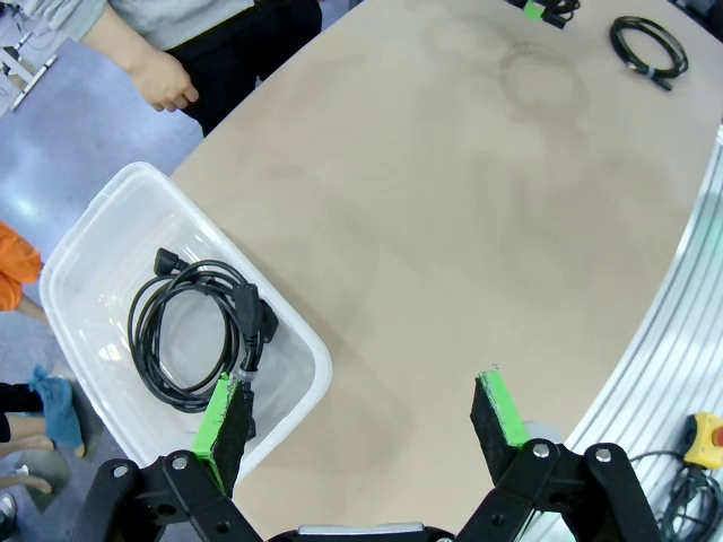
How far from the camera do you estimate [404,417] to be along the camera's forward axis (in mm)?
413

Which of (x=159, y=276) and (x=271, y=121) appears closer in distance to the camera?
(x=159, y=276)

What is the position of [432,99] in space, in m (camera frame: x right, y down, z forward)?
(0.096, -0.238, 0.504)

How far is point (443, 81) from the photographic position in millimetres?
510

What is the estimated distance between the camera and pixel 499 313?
1.406ft

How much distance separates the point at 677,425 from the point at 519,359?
38.2 centimetres

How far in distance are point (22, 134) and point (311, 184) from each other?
2652 mm

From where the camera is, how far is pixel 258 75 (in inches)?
30.40

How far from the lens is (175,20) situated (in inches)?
20.48

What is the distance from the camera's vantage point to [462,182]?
0.470 meters

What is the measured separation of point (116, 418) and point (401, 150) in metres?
0.439

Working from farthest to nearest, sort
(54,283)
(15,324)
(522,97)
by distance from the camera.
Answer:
(15,324) > (522,97) > (54,283)

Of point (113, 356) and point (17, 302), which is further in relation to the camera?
point (17, 302)

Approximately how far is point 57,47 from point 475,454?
3.401 meters

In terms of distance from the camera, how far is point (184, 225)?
48.2cm

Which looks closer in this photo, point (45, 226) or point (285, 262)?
point (285, 262)

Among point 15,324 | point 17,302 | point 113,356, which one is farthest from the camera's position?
point 15,324

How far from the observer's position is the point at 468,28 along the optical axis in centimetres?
53.2

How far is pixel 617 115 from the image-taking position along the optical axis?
472 mm

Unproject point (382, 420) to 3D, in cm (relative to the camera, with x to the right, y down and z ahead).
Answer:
(2.4, 14.9, 41.5)

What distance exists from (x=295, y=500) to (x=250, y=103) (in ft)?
1.709

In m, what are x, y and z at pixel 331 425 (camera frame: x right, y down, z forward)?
(-0.030, 0.156, 0.419)

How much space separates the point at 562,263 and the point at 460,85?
274 mm
